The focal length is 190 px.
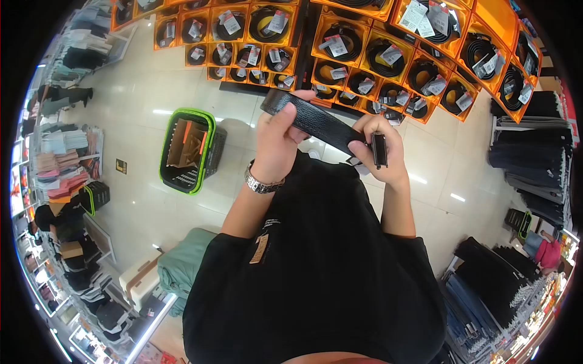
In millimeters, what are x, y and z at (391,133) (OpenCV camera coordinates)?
(120, -74, 215)

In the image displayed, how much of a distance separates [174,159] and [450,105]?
1.42 meters

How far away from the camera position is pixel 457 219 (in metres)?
1.46

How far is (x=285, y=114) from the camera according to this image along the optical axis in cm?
19.9

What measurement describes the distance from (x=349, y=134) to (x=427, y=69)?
20.53 inches

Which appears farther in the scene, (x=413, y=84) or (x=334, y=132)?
(x=413, y=84)

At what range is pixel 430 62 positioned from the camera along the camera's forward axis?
384 mm

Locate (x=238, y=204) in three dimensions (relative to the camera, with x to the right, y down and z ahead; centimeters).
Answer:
(-10.7, 2.7, 32.4)

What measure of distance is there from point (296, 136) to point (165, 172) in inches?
48.17

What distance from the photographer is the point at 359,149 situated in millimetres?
235

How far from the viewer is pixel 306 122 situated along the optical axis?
218mm

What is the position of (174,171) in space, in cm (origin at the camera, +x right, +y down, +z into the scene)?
(-90.3, -12.9, 113.9)

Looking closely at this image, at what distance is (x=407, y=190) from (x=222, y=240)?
0.36m

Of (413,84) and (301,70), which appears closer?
(413,84)

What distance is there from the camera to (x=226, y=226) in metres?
0.35

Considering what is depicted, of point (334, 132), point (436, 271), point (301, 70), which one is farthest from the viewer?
point (436, 271)

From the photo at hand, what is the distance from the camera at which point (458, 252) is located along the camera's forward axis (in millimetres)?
1555

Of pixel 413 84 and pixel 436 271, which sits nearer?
pixel 413 84

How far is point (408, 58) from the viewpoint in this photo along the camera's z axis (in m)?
0.40

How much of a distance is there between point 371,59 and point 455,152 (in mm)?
1488

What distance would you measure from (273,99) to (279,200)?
198 millimetres

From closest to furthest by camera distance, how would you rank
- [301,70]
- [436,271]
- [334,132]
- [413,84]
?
[334,132] < [413,84] < [301,70] < [436,271]

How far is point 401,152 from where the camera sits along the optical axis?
232mm
